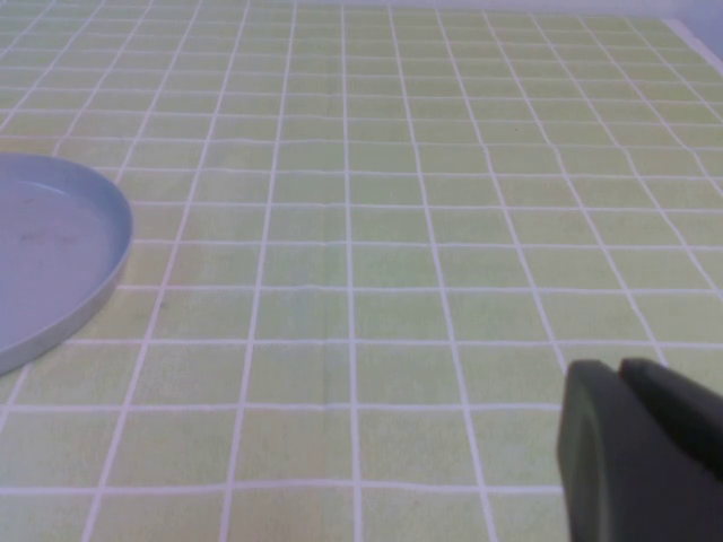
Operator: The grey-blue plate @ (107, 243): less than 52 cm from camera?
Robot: Yes
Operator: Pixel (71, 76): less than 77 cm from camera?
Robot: Yes
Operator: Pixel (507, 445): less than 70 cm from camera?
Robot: Yes
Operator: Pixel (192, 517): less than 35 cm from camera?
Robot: Yes
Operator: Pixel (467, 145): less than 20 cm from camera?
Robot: No
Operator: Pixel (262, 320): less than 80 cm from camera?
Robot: Yes
